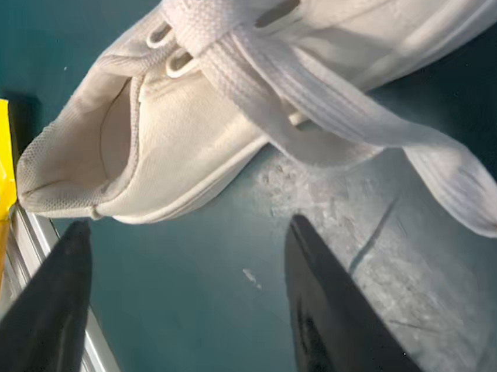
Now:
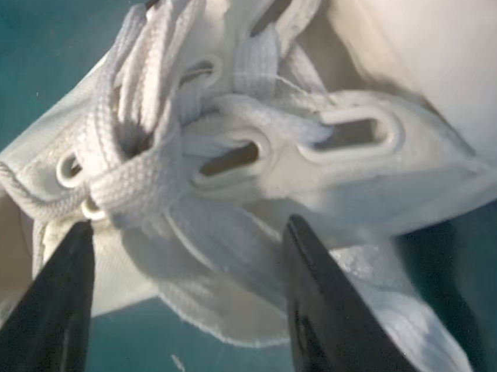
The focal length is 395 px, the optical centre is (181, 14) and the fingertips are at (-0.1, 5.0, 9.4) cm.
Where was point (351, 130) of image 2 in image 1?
out of view
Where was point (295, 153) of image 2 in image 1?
out of view
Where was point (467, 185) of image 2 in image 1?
out of view
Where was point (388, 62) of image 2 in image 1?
out of view
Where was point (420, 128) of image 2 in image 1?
out of view
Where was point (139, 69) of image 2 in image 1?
out of view
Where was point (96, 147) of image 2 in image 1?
[179, 0]
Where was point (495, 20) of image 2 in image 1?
out of view
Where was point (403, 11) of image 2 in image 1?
out of view
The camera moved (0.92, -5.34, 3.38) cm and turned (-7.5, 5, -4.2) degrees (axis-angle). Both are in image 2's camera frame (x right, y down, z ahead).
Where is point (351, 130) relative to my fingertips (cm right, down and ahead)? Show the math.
Match in image 1: out of view, so can't triangulate
Estimated depth ≈ 9.6 cm
Right of the camera ≈ 4.1 cm
Down from the camera ≈ 2.6 cm
Offset = (right, down, depth) - fingertips = (4.1, 2.6, 9.6) - (-0.1, 5.0, 9.4) = (4.2, -2.4, 0.2) cm
Would closing now pinch that exact spot? no
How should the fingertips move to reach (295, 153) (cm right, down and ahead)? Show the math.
Match in image 1: out of view, so can't triangulate
Estimated depth ≈ 9.9 cm
Right of the camera ≈ 2.9 cm
Down from the camera ≈ 3.3 cm
Offset = (right, down, depth) - fingertips = (2.9, 3.3, 9.9) - (-0.1, 5.0, 9.4) = (3.0, -1.7, 0.5) cm
Would closing now pinch that exact spot? maybe
